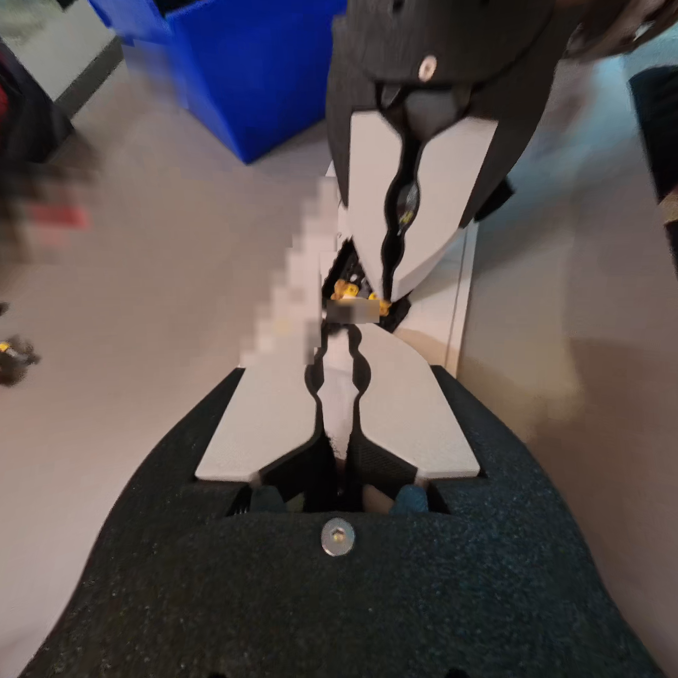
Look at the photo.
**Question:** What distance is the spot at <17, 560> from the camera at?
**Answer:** 15.1 cm

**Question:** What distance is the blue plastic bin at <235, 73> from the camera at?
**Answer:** 20.4 cm

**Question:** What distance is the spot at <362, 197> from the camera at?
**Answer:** 14.6 cm

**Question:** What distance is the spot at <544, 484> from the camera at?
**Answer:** 6.1 cm

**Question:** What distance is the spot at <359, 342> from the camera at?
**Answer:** 10.8 cm

